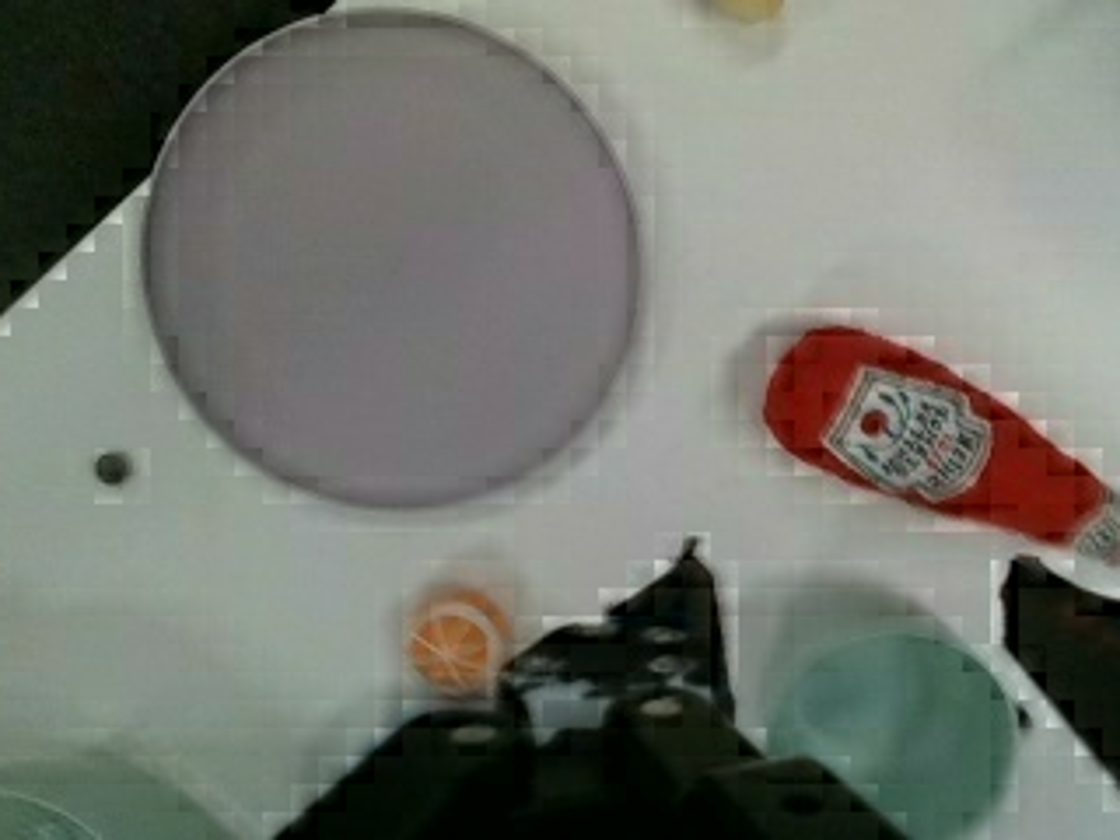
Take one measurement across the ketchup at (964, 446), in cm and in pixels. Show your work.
Physical span: about 6.2 cm
Edges: (938, 508), (986, 395)
Apparent span = sqrt((986 - 938)^2 + (508 - 395)^2) = 123 px
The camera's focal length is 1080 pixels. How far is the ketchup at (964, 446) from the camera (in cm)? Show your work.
Depth = focal length * physical span / apparent span = 1080 * 6.2 / 123 = 54.4 cm
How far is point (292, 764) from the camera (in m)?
0.571
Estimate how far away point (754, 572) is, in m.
0.584
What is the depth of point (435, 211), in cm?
56.7
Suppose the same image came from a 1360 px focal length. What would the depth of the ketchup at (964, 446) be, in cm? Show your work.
Depth = focal length * physical span / apparent span = 1360 * 6.2 / 123 = 68.6 cm
